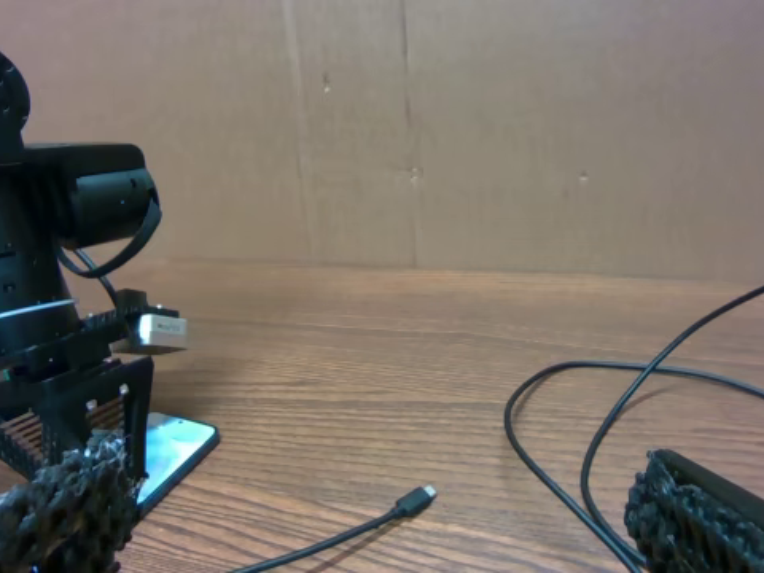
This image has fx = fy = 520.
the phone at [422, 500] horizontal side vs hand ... right
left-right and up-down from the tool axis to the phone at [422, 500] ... 17 millimetres right; 177 millimetres down
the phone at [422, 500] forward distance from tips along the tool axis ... 157 millimetres
